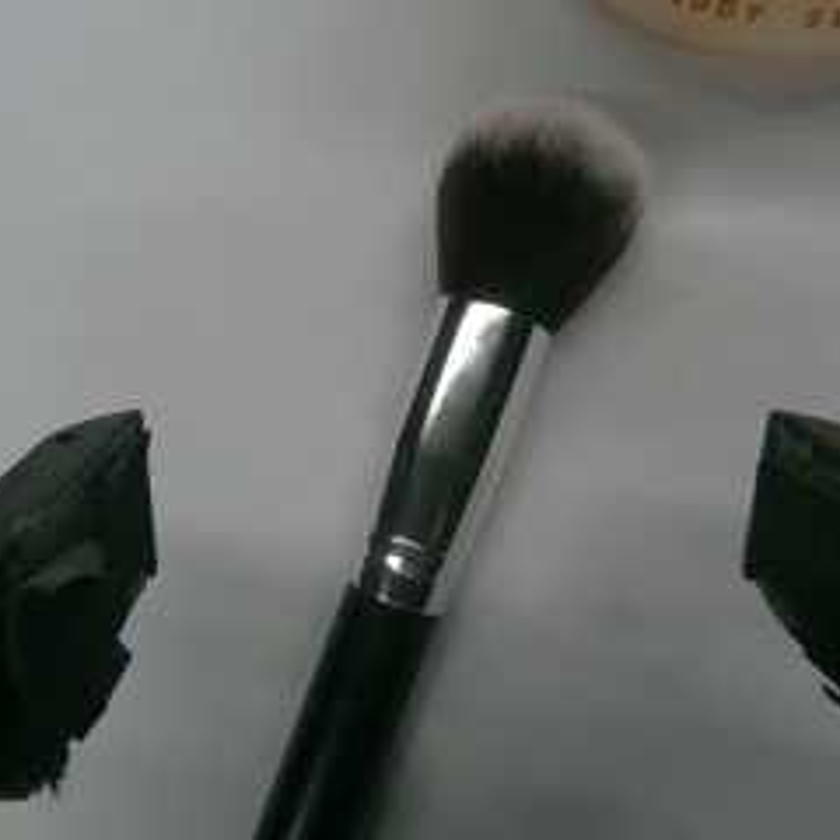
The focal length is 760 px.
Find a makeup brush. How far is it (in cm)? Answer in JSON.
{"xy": [540, 201], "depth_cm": 12.1}
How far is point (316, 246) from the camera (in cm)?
15.3
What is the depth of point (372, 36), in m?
0.157
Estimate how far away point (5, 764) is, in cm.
6.8
